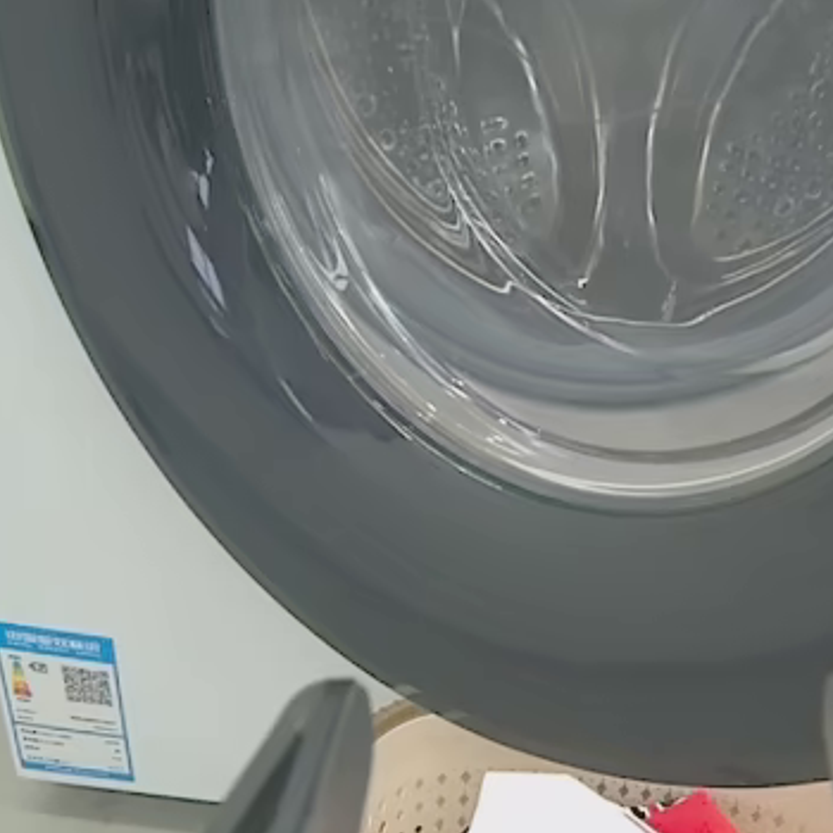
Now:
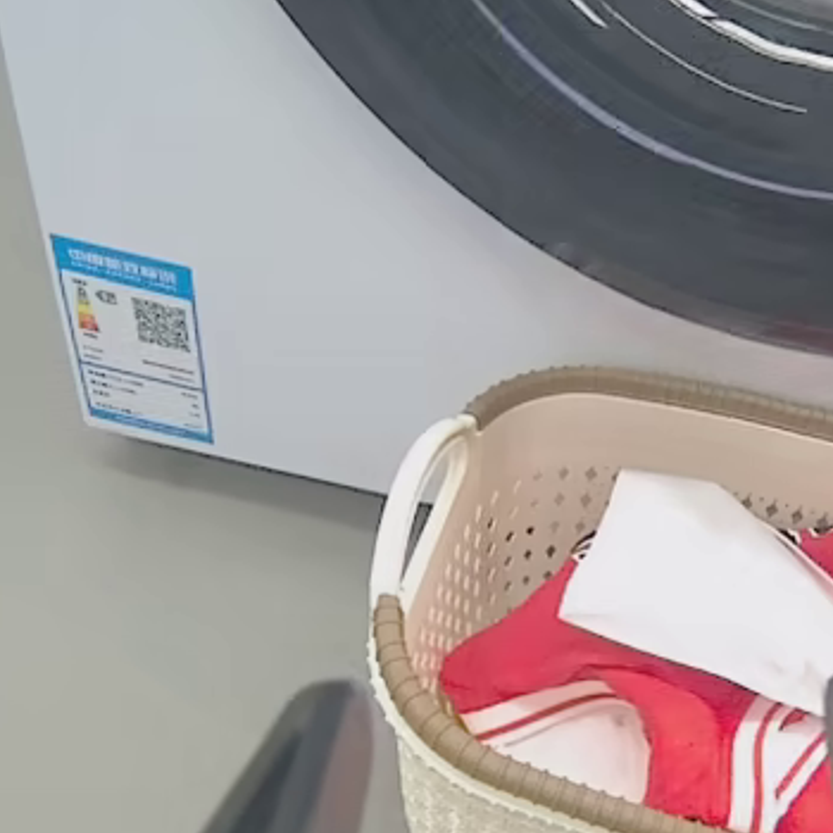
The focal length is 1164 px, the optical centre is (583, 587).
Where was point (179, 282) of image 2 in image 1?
[102, 650]
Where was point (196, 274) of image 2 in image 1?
[116, 644]
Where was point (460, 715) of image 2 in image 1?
out of view
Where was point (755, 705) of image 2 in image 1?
out of view
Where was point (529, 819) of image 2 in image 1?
out of view
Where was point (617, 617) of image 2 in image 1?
out of view
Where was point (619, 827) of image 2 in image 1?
out of view
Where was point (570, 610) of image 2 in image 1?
out of view
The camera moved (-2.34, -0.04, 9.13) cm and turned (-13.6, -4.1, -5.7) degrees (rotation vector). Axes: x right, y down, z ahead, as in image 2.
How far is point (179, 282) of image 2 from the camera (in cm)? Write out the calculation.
Match in image 1: (102, 650)
Lens distortion: small
With the camera's turn undone = (102, 650) rotated by (13.6, 4.1, 5.7) degrees = (198, 329)
Disparity in y = 329 - 282 = 47 px
Pixels from centre = 329 - 587 = -258 px
Depth = (focal length * move down - pixels from centre * move ahead) / disparity = (1164 * (-0.04) - (-258) * 9.13) / 47 = (-46.56 - (-2355.54)) / 47 = 2308.98 / 47 = 49.1 cm
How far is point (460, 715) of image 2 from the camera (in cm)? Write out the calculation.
Match in image 1: out of view, so can't triangulate
Depth: about 41.5 cm
